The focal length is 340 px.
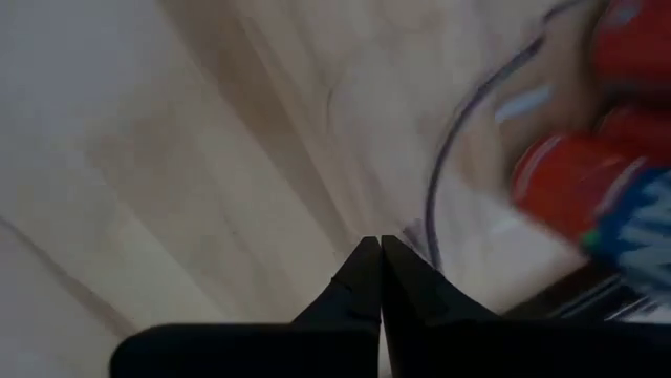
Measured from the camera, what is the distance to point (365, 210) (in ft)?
0.701

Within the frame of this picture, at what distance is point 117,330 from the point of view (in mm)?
198

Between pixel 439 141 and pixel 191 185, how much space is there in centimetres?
14.5

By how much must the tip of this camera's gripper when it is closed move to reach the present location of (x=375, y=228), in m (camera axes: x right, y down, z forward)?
(0.015, 0.005, 0.112)

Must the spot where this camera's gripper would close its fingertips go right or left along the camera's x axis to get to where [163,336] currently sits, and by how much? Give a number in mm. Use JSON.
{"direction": "left", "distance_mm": 29}

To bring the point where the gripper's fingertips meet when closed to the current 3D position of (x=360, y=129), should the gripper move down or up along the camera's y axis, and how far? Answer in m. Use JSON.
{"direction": "up", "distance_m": 0.053}

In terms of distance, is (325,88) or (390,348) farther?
(325,88)

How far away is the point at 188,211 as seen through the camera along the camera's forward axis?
0.598ft

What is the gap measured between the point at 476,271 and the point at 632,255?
122 millimetres

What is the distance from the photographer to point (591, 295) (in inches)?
11.78

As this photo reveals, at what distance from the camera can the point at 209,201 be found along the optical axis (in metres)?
0.184

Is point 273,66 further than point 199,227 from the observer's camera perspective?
No

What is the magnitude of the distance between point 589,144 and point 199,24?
8.34 inches

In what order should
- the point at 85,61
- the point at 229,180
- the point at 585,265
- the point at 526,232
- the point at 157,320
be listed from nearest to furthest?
the point at 85,61 < the point at 229,180 < the point at 157,320 < the point at 526,232 < the point at 585,265

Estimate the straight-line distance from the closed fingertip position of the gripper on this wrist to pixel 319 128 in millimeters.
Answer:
94

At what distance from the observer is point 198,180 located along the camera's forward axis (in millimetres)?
177

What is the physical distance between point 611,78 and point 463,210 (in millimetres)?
115

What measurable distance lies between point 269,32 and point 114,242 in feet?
0.438

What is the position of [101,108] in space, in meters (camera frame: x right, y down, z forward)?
(-0.106, -0.037, 0.153)

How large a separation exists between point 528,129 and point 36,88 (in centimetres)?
26.7

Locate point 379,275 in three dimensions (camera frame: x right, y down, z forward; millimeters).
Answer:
(10, 19, 78)

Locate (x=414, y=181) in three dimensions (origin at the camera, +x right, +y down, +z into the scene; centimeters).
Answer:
(4.9, -0.6, 21.5)

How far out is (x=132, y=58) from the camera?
14.8 cm

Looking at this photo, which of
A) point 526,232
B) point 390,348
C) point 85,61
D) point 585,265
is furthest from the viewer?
point 585,265

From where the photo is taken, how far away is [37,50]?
5.45 inches

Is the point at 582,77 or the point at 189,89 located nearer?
the point at 189,89

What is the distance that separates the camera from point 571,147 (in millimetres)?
194
